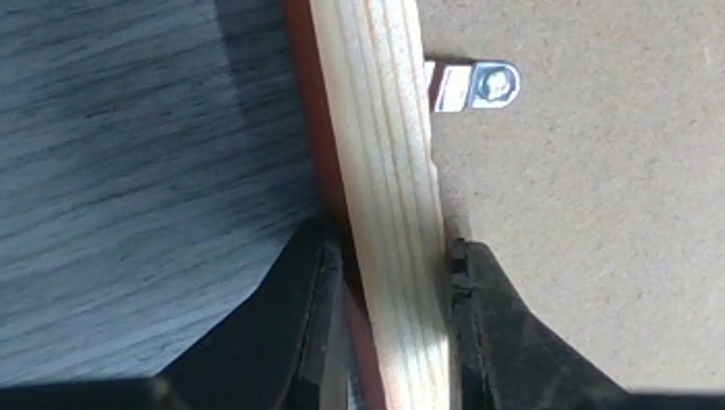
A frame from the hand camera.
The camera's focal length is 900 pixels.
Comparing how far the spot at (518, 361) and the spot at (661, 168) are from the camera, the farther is the spot at (661, 168).
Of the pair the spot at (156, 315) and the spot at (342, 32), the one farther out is the spot at (156, 315).
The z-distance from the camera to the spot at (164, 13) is 12.3 cm.
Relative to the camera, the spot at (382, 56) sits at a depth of 12.6 cm.
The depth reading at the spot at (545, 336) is 9.8 cm.
